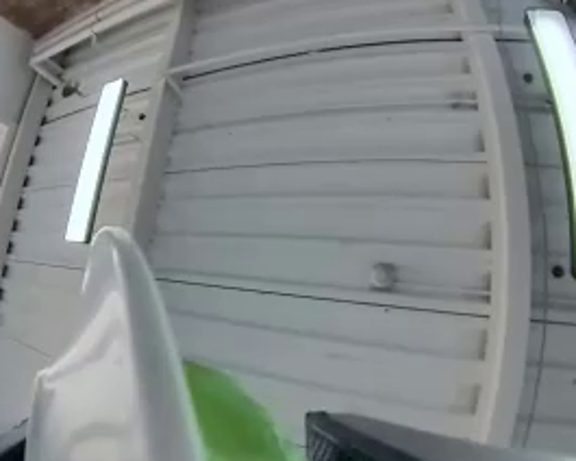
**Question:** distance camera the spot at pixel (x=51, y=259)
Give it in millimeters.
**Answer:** Maybe 2141 millimeters.

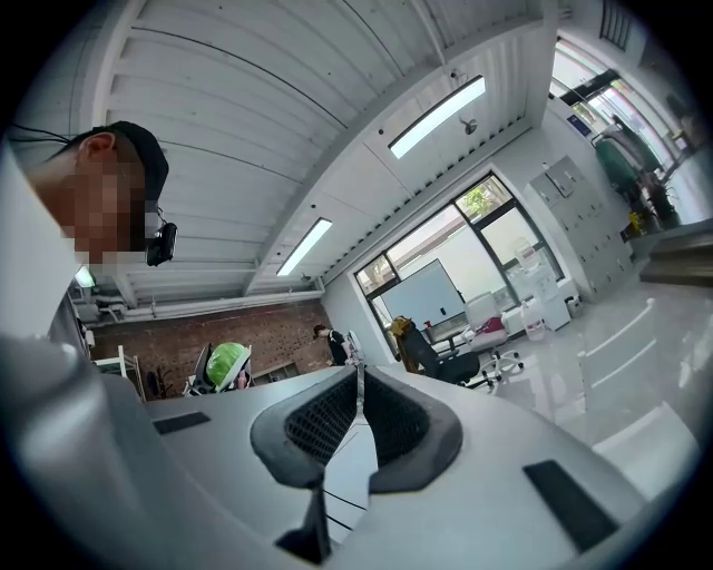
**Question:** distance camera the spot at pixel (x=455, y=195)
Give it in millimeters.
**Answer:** Maybe 2505 millimeters.

